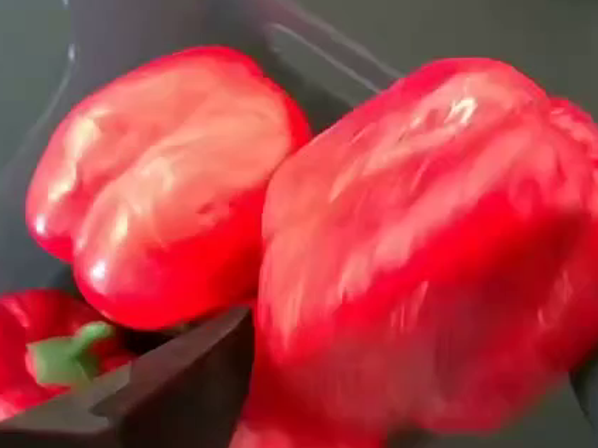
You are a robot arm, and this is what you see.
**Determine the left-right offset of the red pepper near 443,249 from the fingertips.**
Right: 0.2cm.

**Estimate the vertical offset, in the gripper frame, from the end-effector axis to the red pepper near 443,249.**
Up: 3.0cm.

